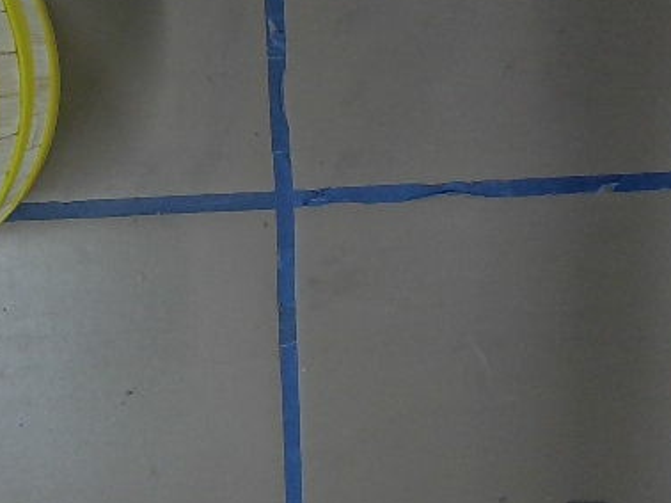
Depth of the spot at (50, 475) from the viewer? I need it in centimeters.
47.6cm
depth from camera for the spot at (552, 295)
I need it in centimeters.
48.0cm
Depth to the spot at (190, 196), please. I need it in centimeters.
44.7cm
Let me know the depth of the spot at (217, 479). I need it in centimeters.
48.6cm
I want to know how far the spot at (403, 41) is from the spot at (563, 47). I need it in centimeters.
8.4cm
